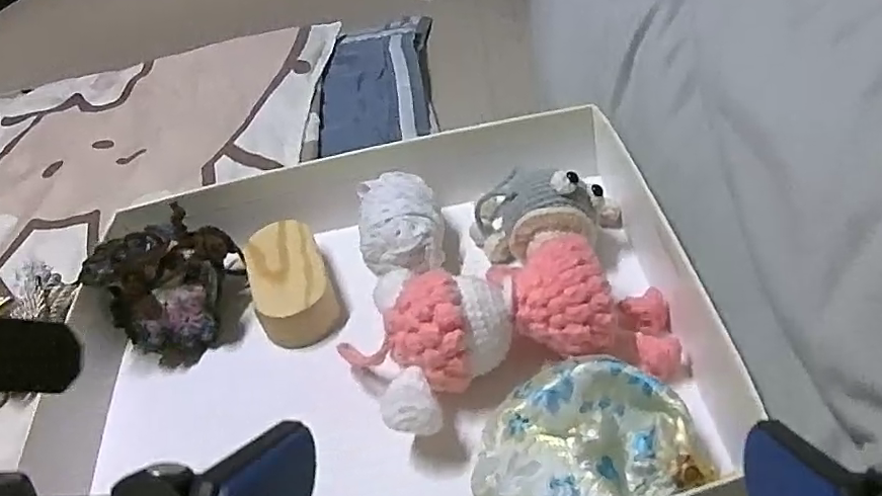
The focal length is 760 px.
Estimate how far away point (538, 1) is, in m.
0.586
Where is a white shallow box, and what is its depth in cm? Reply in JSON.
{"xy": [638, 170], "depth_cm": 39.0}
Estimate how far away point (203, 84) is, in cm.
63.3
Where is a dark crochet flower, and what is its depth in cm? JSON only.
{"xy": [162, 286], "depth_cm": 37.0}
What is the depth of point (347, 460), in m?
0.328
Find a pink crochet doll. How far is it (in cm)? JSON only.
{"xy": [566, 295], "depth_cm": 33.4}
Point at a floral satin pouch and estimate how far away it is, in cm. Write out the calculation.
Pixel: (587, 448)
Endpoints: (471, 473), (686, 410)
Size in the image = √((686 - 471)² + (473 - 410)²) = 224 px
Physical size ≈ 8.9 cm
Depth = focal length · physical size / size in the image = 760 · 8.9 / 224 = 30.2 cm
